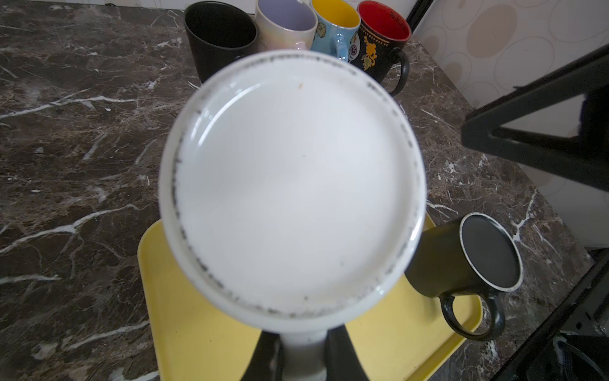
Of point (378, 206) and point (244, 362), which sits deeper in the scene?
point (244, 362)

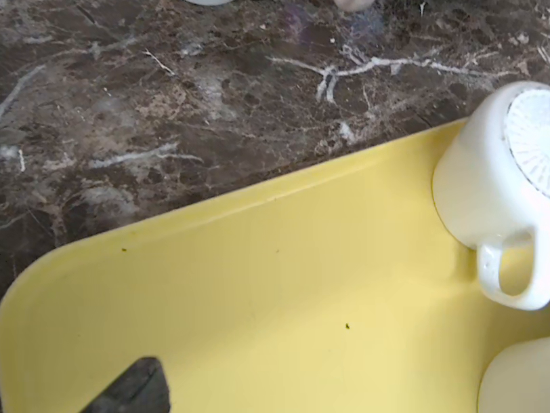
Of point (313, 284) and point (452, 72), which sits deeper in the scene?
point (452, 72)

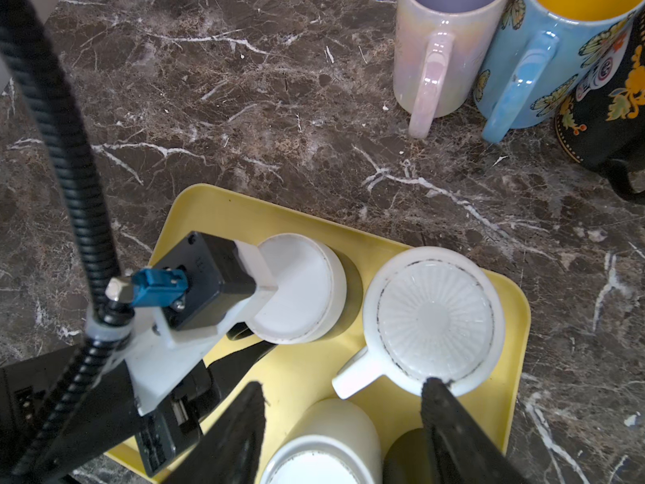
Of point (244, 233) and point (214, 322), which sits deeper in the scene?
point (244, 233)

